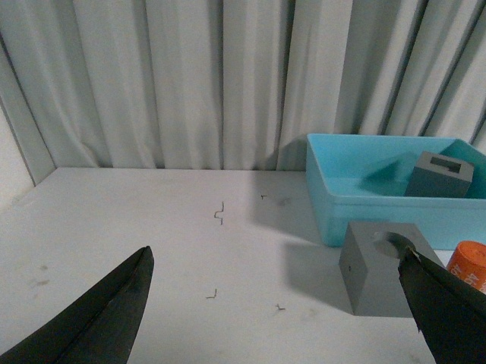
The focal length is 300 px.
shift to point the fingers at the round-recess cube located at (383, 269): 14.7 centimeters to the right / 17.6 centimeters down
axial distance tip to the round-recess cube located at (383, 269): 16.4 centimeters
